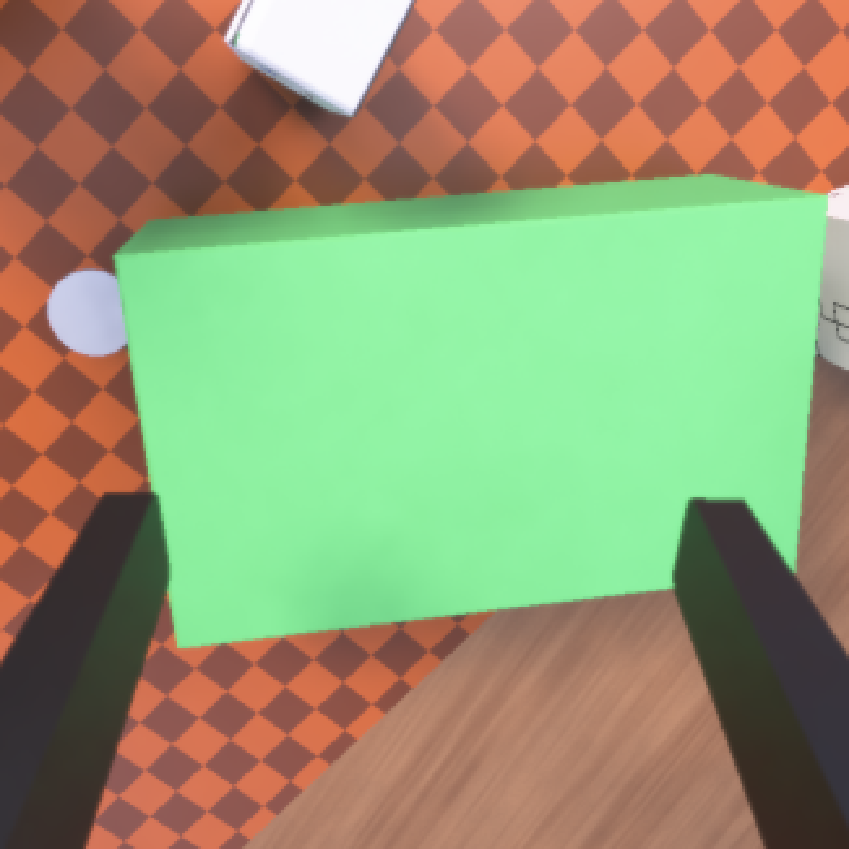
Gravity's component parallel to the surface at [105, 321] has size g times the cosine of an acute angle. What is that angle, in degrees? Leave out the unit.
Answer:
90
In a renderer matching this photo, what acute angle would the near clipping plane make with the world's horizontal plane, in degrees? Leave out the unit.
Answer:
22
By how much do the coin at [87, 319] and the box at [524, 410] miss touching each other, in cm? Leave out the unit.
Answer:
0.5
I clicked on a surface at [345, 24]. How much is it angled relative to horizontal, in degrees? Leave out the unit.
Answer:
0
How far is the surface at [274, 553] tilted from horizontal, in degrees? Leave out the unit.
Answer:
0
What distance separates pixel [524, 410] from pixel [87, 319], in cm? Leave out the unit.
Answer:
10.2
